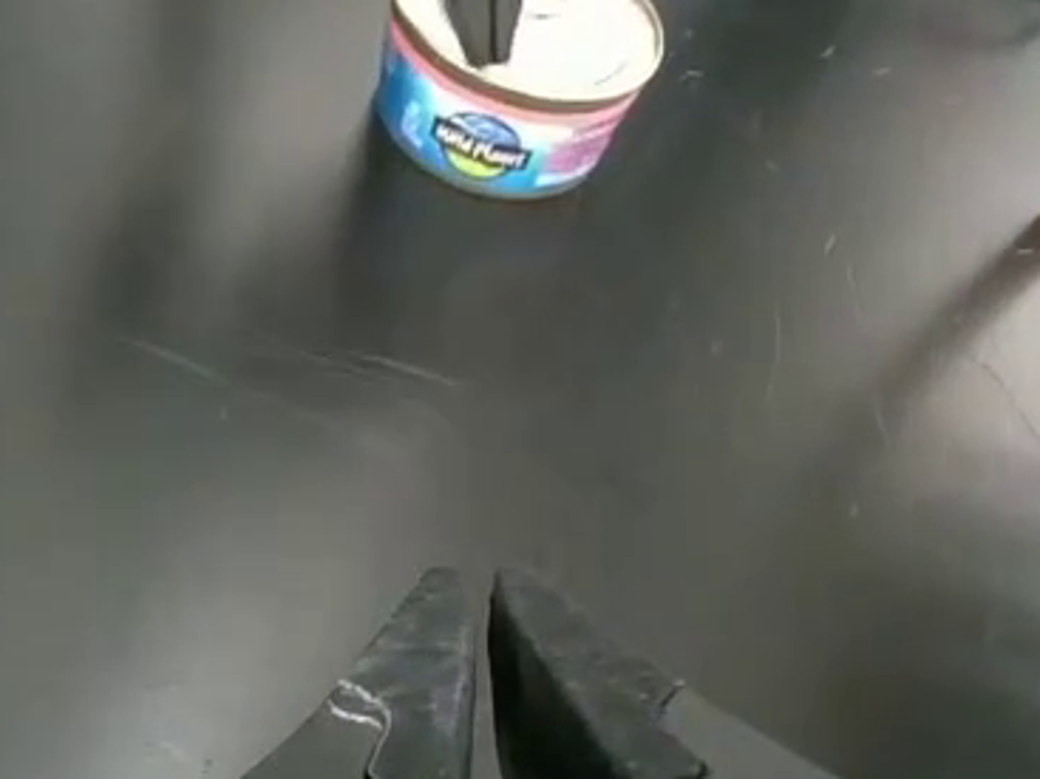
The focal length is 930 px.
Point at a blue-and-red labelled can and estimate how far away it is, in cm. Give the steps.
Location: (505, 126)
Endpoints: (383, 76), (650, 76)
Size in pixels = 650 - 383 = 267 px
Physical size ≈ 8.0 cm
Depth = focal length × physical size / size in pixels = 930 × 8.0 / 267 = 27.9 cm
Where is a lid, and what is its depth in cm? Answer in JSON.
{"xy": [588, 35], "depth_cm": 27.4}
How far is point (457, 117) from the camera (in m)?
0.27
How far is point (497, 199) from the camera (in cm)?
29.5
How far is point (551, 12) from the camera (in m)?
0.27
